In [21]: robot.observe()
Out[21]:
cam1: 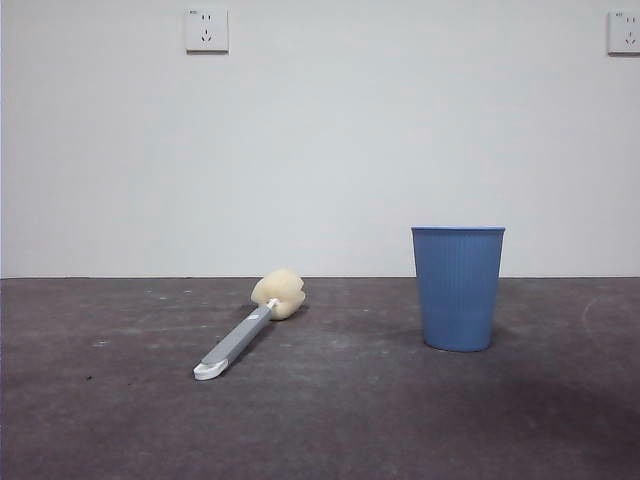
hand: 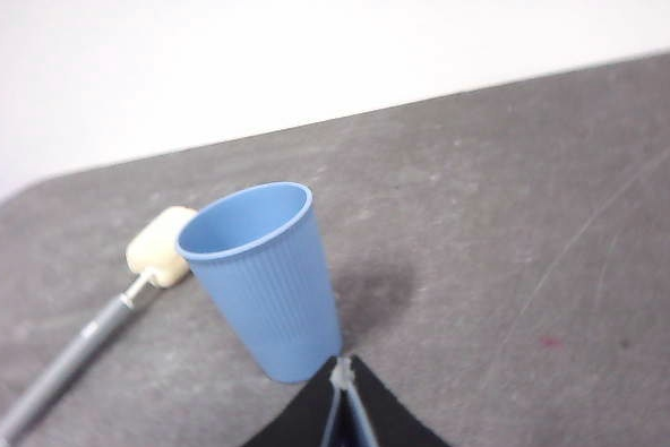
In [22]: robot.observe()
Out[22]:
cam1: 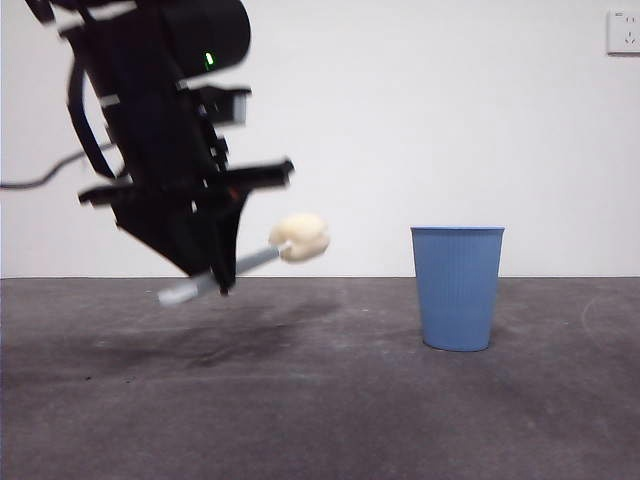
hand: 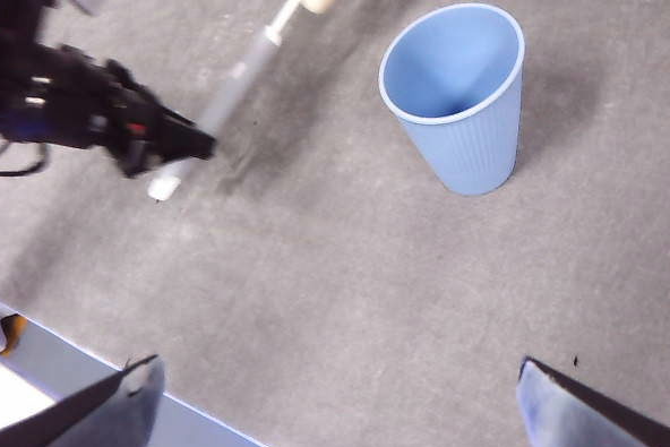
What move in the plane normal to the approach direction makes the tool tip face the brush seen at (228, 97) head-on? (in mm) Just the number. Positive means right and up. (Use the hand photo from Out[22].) (-114, 48)
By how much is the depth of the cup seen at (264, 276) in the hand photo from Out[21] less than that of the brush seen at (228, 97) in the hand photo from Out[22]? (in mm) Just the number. 244
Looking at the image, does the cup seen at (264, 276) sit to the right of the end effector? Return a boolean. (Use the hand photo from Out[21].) false
